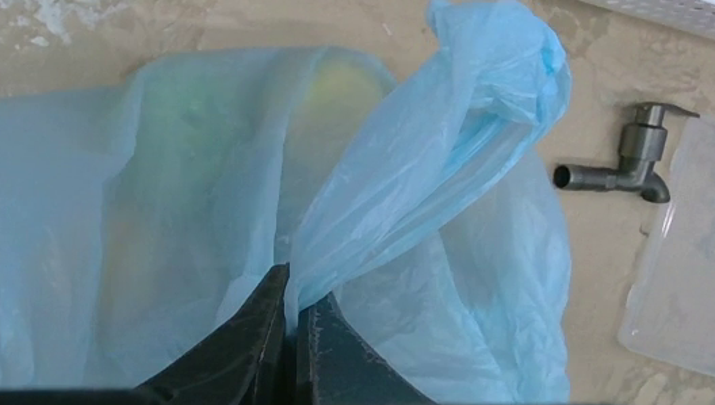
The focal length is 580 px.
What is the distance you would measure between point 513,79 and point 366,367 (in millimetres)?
81

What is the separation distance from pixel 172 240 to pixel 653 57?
0.393 metres

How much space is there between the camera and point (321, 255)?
0.122 meters

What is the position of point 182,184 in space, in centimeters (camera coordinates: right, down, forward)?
(-10.3, -1.0, 33.5)

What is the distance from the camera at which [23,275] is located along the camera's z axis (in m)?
0.305

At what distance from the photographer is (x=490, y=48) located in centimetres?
13.2

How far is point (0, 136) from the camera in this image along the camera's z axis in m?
0.294

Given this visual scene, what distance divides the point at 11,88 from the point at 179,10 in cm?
9.9

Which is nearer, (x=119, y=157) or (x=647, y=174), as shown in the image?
(x=119, y=157)

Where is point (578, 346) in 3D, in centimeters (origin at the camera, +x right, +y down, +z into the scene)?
(17.6, 11.4, 47.4)

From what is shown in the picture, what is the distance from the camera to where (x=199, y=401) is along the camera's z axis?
7.1cm

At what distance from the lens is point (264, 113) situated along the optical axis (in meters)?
0.341

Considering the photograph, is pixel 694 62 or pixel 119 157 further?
pixel 694 62

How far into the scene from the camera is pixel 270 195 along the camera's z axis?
1.119 ft

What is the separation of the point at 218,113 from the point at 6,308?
156 mm

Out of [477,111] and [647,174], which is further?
[647,174]

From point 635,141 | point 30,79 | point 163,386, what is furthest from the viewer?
point 635,141

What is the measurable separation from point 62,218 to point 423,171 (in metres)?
0.257

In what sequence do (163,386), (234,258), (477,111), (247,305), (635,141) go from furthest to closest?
(635,141)
(234,258)
(477,111)
(247,305)
(163,386)

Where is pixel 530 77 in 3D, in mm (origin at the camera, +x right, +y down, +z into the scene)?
(41, -30, 139)

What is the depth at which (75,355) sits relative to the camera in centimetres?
31.7

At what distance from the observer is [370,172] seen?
12.2 centimetres

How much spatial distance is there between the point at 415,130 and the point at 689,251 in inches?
18.83
